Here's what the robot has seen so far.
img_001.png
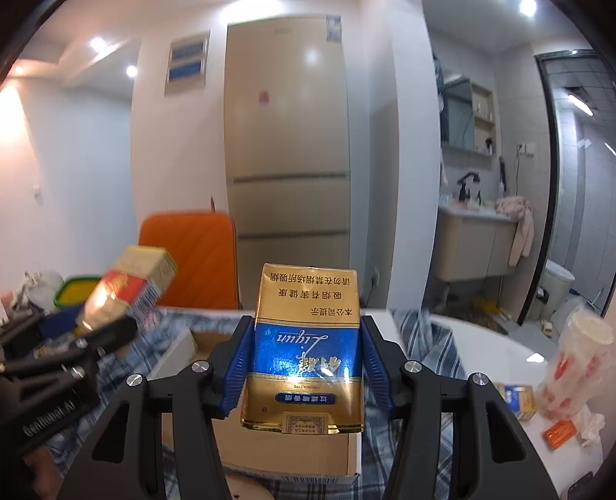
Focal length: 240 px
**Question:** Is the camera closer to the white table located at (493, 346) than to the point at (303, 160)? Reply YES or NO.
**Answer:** YES.

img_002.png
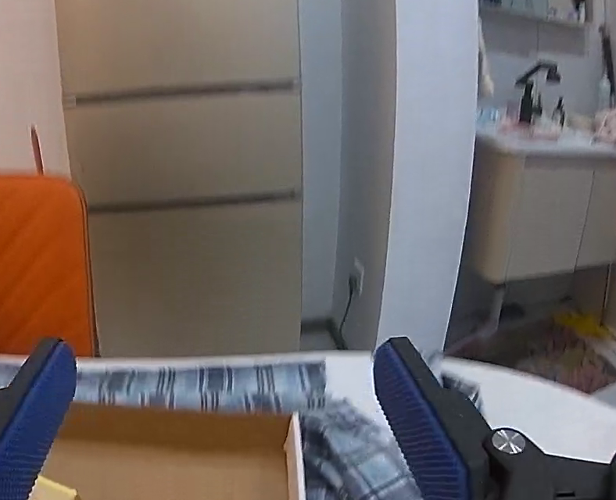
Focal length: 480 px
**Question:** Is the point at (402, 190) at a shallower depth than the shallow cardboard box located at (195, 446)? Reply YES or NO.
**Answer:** NO.

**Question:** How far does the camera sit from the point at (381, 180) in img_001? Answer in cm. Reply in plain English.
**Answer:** Along the camera's viewing axis, the point at (381, 180) in img_001 is 123.2 centimeters out.

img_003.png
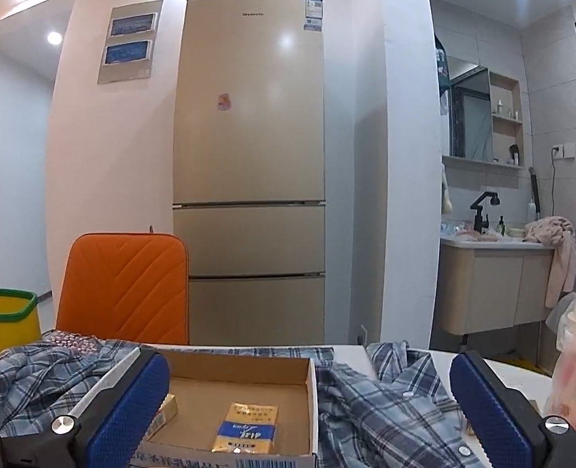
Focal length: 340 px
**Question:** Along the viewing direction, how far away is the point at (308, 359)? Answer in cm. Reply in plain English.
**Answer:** The distance from the camera to the point at (308, 359) comes out to 40.0 centimeters.

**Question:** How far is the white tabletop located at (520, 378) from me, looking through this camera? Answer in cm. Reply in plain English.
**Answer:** The z-distance from the camera to the white tabletop located at (520, 378) is 36.7 centimeters.

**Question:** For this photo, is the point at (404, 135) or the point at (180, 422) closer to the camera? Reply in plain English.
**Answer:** Comparing the point at (404, 135) with the point at (180, 422), the nearer to the camera is the point at (180, 422).

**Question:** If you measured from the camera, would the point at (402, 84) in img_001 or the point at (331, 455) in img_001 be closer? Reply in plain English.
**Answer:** Of the point at (402, 84) in img_001 and the point at (331, 455) in img_001, nearest the camera position is the point at (331, 455) in img_001.

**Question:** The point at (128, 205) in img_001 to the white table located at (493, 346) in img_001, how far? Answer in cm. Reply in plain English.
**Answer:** The actual distance between the point at (128, 205) in img_001 and the white table located at (493, 346) in img_001 is close to 373.9 centimeters.

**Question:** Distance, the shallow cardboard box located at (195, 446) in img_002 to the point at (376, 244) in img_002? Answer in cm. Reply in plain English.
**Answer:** The segment joining the shallow cardboard box located at (195, 446) in img_002 and the point at (376, 244) in img_002 has a length of 103.5 centimeters.

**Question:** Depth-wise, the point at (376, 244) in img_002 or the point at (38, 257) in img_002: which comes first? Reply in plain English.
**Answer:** Comparing the point at (376, 244) in img_002 and the point at (38, 257) in img_002, the smaller distance from the camera belongs to the point at (38, 257) in img_002.

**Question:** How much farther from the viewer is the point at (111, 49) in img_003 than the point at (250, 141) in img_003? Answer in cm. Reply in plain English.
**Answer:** The point at (111, 49) in img_003 sits deeper in the scene than the point at (250, 141) in img_003, by 37.6 centimeters.

